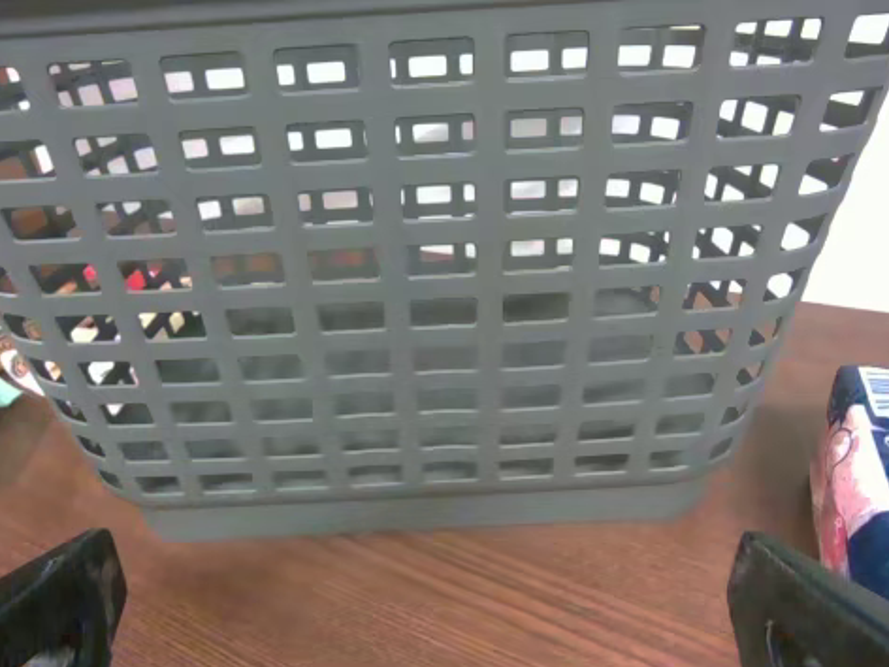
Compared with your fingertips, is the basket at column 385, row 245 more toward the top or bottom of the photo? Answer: top
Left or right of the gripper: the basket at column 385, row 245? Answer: left
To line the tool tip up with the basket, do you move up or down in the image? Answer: up
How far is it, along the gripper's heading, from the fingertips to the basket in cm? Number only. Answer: 12.4
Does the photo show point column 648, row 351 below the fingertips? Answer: no
